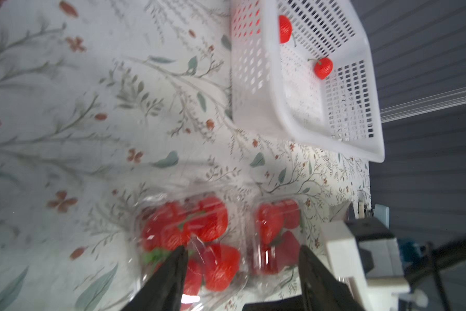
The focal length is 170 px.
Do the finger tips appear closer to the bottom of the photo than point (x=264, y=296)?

no

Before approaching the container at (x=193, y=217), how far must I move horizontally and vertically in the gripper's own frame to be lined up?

1.6 in to the left, then 0.9 in down

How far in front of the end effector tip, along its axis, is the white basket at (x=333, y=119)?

13.2 in

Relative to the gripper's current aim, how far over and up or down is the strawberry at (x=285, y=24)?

2.9 in to the right, then 5.4 in up

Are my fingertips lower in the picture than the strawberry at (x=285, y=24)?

yes

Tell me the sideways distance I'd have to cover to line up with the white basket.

8.5 in to the right

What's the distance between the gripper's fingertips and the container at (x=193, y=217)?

2.6 in

